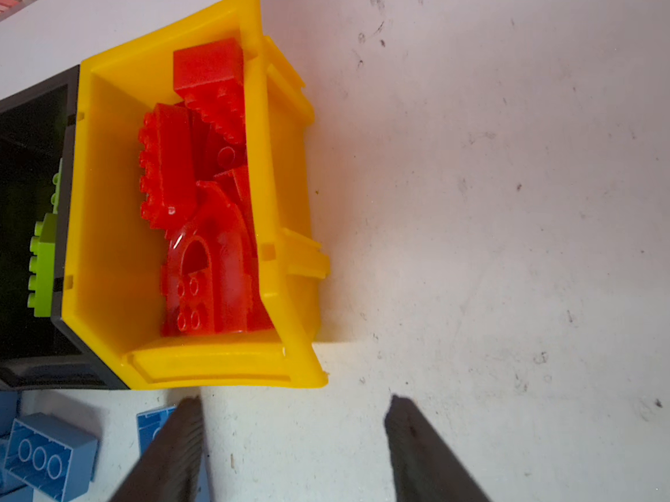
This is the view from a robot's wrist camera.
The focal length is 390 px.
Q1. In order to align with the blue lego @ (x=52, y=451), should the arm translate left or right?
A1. left

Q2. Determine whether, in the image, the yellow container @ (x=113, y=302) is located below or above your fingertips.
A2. above

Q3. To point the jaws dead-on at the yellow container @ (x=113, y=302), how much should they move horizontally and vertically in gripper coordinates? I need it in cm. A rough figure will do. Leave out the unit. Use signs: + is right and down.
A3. [-10, 6]

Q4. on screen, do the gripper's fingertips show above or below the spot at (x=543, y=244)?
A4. below

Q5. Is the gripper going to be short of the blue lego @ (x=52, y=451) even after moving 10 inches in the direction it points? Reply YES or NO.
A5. NO

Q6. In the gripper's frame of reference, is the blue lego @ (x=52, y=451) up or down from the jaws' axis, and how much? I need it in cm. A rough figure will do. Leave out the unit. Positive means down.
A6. 17

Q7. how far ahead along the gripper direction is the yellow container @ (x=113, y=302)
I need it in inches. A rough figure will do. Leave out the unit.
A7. 4

